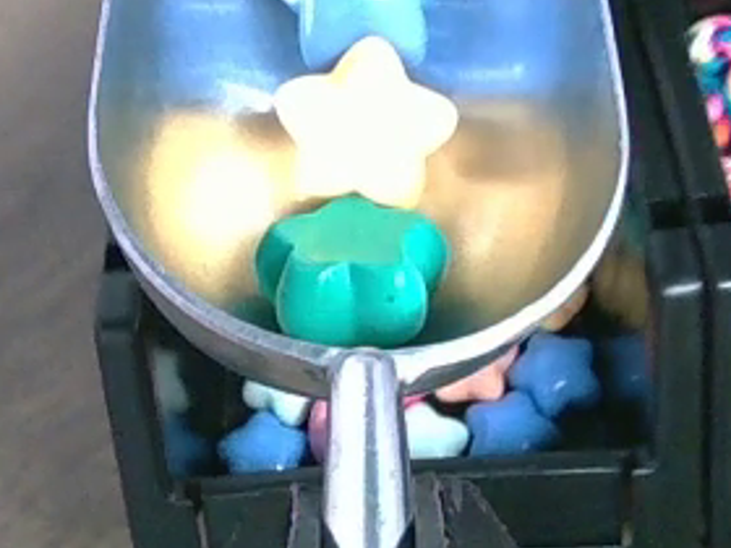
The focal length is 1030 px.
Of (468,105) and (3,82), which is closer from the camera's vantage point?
(468,105)

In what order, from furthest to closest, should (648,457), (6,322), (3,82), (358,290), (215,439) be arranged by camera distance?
(3,82)
(6,322)
(215,439)
(648,457)
(358,290)

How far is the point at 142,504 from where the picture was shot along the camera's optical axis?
219mm

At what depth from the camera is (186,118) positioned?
11.8 cm

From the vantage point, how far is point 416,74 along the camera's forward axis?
129mm

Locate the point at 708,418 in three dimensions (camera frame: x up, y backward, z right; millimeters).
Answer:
(-29, -211, 70)

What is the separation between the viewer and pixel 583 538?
0.224m

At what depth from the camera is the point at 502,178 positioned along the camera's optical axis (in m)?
0.118

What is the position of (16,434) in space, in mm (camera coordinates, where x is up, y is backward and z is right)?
(-43, -282, -95)

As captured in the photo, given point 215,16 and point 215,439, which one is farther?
point 215,439

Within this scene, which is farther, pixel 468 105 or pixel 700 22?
pixel 700 22

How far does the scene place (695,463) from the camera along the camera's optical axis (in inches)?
8.40

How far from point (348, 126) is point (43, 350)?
202mm

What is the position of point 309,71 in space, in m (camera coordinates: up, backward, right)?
(0.026, -0.128, -0.007)

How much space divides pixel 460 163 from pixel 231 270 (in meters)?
0.031

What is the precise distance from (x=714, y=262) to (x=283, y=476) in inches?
4.00

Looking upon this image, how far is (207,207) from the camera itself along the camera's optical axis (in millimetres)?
114

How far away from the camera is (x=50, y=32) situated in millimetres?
358

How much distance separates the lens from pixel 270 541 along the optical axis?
83 millimetres

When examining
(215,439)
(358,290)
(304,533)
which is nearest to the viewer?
(304,533)

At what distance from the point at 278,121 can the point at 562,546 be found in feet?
0.449

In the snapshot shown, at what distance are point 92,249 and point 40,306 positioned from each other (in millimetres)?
23

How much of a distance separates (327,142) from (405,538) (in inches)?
1.92
